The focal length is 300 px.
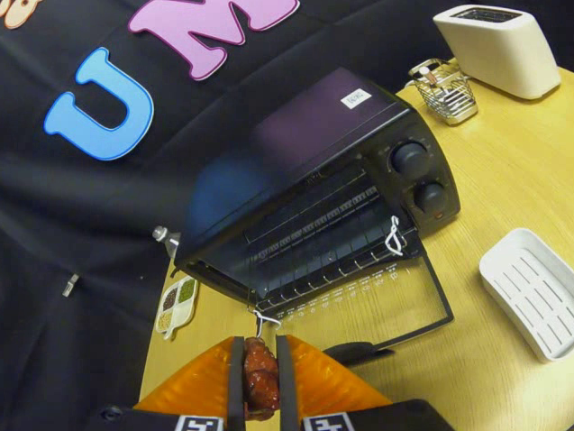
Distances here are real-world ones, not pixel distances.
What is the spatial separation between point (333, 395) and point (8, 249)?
3.793 feet

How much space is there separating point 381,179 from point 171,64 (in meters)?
0.642

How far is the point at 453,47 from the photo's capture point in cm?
42.3

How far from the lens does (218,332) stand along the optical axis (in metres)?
0.495

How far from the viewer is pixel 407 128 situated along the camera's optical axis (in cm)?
24.2

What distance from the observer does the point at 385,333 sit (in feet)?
0.999

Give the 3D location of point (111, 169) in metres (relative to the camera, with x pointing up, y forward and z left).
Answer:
(0.160, 0.762, 0.521)

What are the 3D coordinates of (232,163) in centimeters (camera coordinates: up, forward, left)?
(8.4, 40.7, 7.7)

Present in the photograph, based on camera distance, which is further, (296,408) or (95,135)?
(95,135)

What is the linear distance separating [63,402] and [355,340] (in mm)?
1000

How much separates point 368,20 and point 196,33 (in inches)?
17.23

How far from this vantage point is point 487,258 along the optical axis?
236mm

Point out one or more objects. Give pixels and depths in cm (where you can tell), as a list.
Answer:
- small divided dish [177,304]: 63.9 cm
- white toaster [496,50]
- small wire basket [445,92]
- black toaster oven [316,185]: 27.6 cm
- wire rack [325,248]
- wooden bench [572,180]

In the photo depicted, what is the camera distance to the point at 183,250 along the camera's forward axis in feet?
1.141

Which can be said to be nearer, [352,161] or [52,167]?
[352,161]

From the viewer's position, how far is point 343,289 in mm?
386

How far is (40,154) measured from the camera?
67.6cm

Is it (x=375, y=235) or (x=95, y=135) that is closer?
(x=375, y=235)
